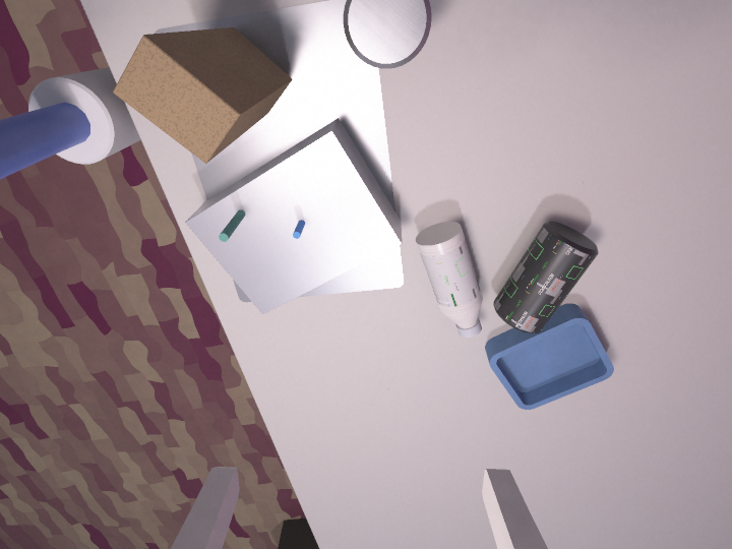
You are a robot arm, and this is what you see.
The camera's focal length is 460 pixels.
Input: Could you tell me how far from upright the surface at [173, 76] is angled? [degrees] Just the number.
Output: 90
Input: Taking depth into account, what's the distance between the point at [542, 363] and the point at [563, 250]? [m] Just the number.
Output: 0.210
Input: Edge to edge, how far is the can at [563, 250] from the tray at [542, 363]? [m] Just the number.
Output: 0.014
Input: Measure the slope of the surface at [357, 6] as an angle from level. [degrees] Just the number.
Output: 0
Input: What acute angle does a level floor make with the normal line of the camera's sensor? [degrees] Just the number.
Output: 60
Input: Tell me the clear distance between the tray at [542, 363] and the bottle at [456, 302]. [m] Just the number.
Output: 0.044
